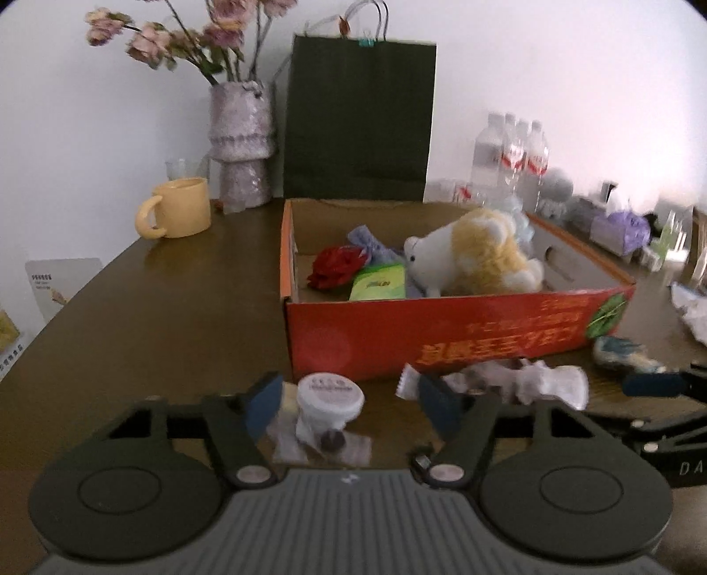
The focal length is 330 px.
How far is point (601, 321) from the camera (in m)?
0.25
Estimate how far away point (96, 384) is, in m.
0.20
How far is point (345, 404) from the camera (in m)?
0.19
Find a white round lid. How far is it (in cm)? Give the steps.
Location: (325, 396)
Edges: (297, 394), (364, 398)
Span in the image = √((364 − 297)² + (398 − 394)²) = 67 px
Physical span ≈ 4.0 cm
Depth = focal length × physical span / span in the image = 330 × 4.0 / 67 = 19.7 cm
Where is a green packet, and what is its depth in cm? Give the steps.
Location: (376, 282)
Edges: (353, 282), (404, 280)
Span in the image = √((404 − 353)² + (282 − 280)²) = 51 px
Physical span ≈ 4.7 cm
Depth = focal length × physical span / span in the image = 330 × 4.7 / 51 = 30.4 cm
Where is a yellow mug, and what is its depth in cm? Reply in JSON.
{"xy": [180, 204], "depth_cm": 43.5}
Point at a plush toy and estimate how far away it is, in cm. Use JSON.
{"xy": [469, 256], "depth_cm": 27.4}
